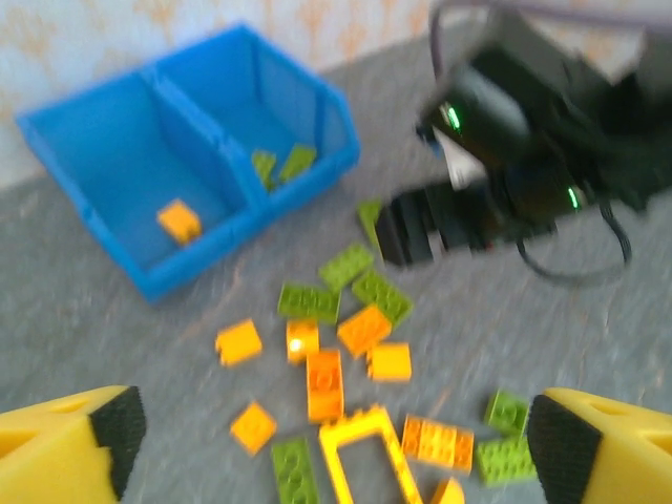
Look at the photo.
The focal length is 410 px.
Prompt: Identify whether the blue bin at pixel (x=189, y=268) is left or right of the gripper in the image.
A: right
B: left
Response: B: left

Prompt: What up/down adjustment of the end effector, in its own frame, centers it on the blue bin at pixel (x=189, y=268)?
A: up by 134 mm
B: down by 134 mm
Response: B: down by 134 mm

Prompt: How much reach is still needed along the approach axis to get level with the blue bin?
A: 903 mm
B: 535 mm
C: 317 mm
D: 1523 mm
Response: C: 317 mm

